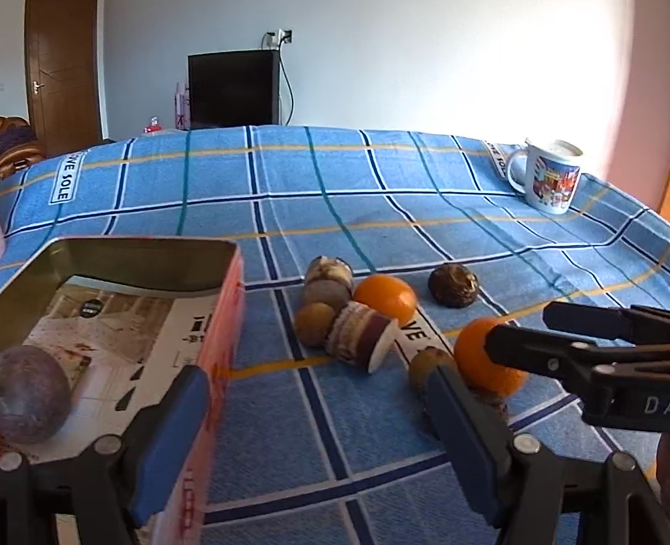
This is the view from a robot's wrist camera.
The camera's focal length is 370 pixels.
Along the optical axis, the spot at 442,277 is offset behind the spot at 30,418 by 0.15 meters.
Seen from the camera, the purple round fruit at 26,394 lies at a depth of 0.11 meters.
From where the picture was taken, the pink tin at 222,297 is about 0.17 meters away.
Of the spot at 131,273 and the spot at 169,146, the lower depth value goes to the spot at 131,273.
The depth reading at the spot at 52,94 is 2.77 meters.
